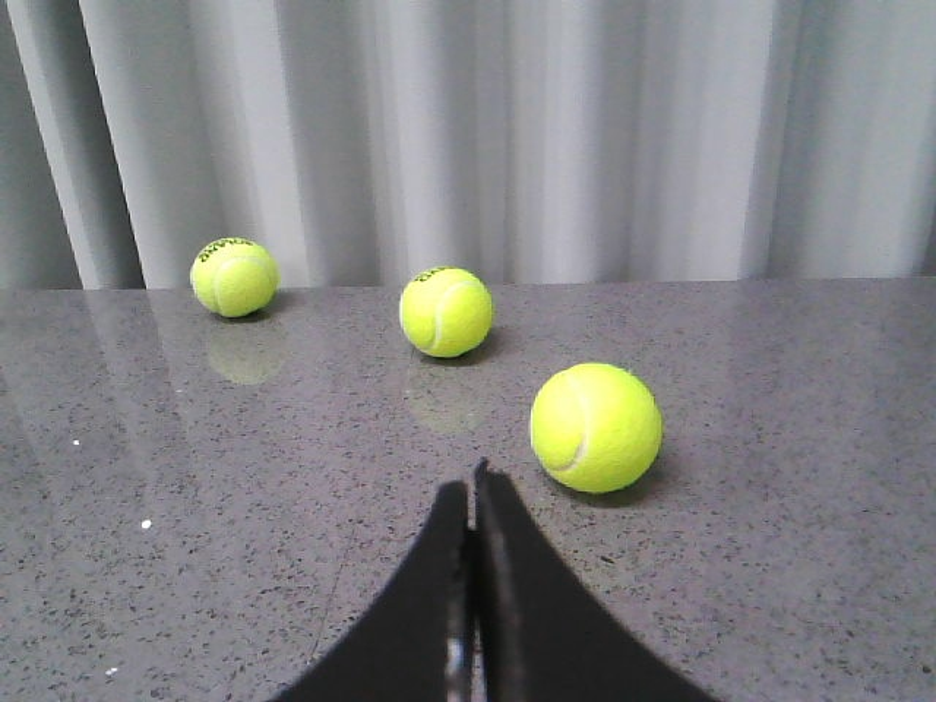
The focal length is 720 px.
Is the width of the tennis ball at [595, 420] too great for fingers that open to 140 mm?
No.
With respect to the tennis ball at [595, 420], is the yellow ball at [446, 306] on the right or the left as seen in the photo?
Left.
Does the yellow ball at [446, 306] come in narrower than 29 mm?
No.
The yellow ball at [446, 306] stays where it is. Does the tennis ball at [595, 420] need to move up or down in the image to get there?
Up.
